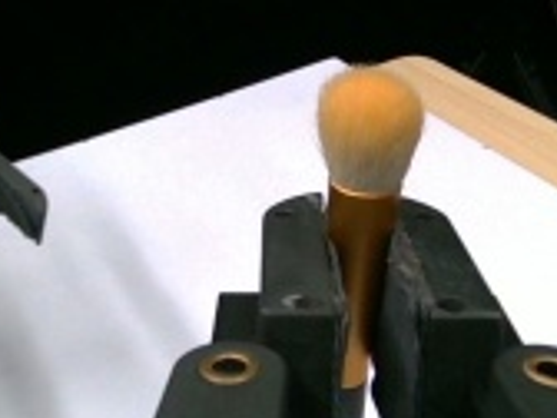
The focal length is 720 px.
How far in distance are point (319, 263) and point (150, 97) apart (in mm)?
1042

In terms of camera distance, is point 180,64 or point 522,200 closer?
point 522,200

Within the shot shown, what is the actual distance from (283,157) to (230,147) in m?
0.04

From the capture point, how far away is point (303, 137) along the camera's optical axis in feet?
1.85

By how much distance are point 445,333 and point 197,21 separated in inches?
41.59

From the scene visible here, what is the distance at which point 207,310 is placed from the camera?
41.8 cm

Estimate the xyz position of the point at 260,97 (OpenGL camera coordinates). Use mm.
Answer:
(-16, 96, -619)

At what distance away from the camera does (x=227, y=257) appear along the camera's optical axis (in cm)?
45.5

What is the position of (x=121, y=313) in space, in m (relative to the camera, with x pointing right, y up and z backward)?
(-0.092, -0.061, -0.423)

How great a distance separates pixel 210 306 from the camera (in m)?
0.42

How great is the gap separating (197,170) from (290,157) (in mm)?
70

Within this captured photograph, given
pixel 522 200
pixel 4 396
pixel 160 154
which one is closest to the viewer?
pixel 4 396

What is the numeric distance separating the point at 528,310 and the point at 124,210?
27.3 cm

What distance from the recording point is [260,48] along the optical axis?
3.819ft

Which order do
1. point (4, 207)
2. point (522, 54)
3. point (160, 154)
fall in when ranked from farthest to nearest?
1. point (522, 54)
2. point (160, 154)
3. point (4, 207)

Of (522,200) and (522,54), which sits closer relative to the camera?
(522,200)

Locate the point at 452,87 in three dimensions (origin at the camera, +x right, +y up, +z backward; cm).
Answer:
(15.9, 11.1, -65.6)

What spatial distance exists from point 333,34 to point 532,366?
1216 millimetres

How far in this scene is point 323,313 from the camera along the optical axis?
74mm

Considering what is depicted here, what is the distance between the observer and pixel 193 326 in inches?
16.14

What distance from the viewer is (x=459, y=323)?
0.07 m

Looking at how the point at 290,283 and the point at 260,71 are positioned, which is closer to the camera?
the point at 290,283

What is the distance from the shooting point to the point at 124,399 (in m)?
0.37
